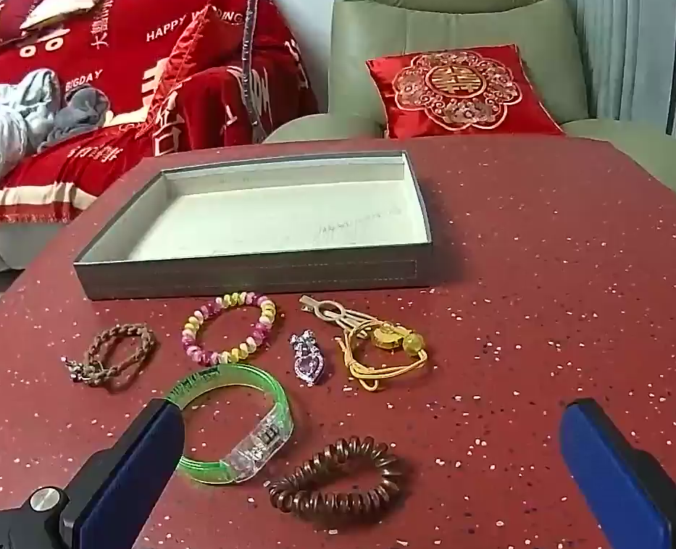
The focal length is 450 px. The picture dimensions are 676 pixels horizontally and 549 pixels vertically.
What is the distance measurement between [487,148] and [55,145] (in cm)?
132.9

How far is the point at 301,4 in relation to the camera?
1552mm

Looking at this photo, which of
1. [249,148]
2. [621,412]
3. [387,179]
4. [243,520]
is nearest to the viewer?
[243,520]

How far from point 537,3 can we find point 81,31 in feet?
5.563

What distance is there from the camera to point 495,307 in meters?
0.296

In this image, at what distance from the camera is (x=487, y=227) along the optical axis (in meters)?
0.391

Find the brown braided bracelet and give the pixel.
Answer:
(114,355)

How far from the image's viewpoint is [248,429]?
22.9 cm

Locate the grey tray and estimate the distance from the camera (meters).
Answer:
[252,217], 0.434 meters

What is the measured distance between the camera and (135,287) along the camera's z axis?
1.095 feet

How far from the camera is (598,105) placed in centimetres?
115.2

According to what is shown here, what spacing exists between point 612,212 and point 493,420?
0.313 m

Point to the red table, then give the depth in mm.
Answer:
[600, 362], 240 mm

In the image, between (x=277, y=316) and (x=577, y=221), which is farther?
(x=577, y=221)

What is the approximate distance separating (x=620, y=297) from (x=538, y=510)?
194 mm

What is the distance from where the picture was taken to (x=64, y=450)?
0.216 meters

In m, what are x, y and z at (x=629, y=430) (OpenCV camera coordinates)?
(0.157, 0.086, 0.194)

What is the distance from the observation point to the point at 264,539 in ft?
0.570

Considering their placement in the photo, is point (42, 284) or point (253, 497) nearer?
point (253, 497)

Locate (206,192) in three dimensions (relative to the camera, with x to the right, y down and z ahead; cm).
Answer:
(-15.7, -9.7, 50.8)
